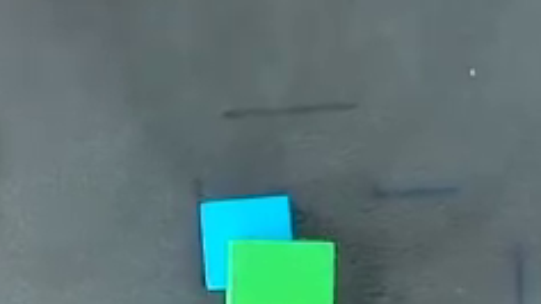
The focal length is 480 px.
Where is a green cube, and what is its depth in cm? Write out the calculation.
Position in the image: (281, 282)
Endpoints: (226, 290), (331, 294)
Apparent size = sqrt((331 - 226)^2 + (294 - 290)^2) = 105 px
Actual size: about 2.9 cm
Distance from the camera = focal length * actual size / apparent size = 480 * 2.9 / 105 = 13.3 cm
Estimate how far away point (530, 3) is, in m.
0.191
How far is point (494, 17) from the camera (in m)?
0.191
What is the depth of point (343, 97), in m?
0.191
